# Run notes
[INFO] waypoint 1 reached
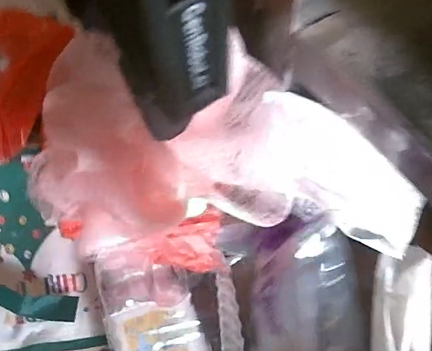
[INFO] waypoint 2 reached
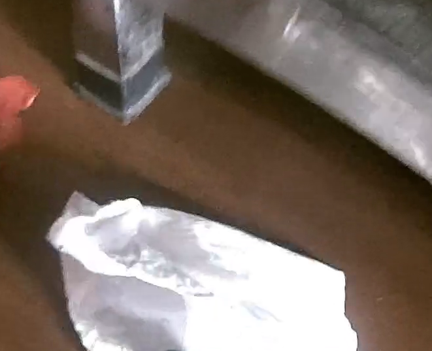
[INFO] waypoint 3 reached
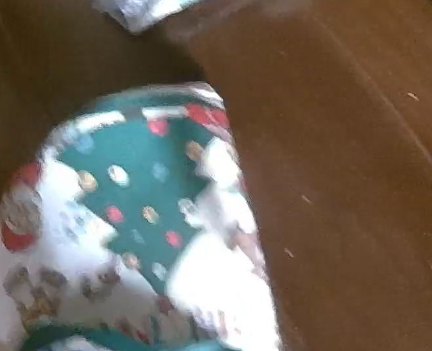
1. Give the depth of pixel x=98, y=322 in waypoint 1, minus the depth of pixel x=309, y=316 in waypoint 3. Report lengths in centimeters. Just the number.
5
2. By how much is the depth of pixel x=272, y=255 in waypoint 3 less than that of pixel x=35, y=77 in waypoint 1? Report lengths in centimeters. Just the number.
7
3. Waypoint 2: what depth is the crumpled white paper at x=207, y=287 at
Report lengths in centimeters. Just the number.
14
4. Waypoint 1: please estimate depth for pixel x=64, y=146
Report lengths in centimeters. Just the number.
20
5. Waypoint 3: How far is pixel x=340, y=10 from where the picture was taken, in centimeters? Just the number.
23
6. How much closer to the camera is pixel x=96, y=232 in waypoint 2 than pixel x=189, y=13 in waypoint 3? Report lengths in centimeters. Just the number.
9
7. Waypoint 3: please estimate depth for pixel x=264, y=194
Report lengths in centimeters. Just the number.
21
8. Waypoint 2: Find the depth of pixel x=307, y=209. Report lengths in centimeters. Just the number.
21
